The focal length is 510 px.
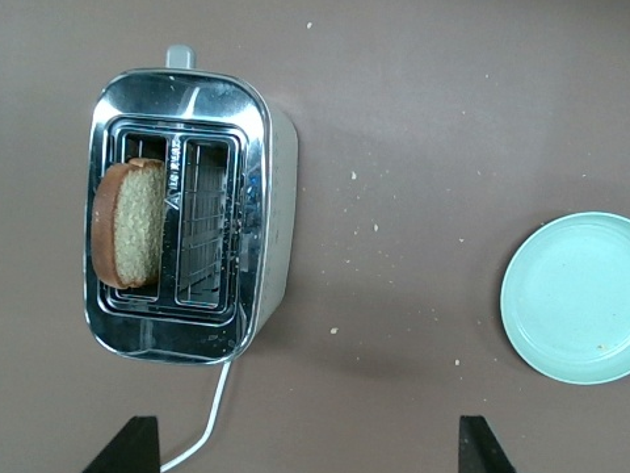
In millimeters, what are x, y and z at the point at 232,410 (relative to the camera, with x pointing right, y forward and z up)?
(-101, 637, -216)

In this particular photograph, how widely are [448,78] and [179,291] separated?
1.227 feet

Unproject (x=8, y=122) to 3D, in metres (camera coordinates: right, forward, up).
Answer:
(-0.368, 0.628, 0.137)

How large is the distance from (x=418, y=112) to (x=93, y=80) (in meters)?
0.383

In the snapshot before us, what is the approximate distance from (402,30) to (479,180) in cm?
19.2

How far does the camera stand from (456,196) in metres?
0.583

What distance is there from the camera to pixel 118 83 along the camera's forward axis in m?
0.422

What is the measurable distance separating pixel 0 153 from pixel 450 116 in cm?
54.1

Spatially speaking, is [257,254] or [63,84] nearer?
[257,254]

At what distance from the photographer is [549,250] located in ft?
1.868

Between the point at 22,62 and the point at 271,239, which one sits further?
the point at 22,62

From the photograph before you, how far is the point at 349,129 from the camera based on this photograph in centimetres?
58.7

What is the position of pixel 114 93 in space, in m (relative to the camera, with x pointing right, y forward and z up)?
(-0.163, 0.423, 0.117)

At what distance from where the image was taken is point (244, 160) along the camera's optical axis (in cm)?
41.8

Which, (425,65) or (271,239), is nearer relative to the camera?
(271,239)

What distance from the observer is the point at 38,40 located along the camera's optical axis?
0.614m

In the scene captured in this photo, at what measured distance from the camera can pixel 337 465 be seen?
24.84 inches

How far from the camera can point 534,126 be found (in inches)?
22.27

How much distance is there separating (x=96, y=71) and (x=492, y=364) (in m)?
0.585

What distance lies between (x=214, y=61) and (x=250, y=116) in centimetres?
22.0

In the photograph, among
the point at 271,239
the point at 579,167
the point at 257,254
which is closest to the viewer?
the point at 257,254

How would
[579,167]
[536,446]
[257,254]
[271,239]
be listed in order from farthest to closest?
[536,446]
[579,167]
[271,239]
[257,254]

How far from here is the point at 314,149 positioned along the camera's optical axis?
0.594 meters
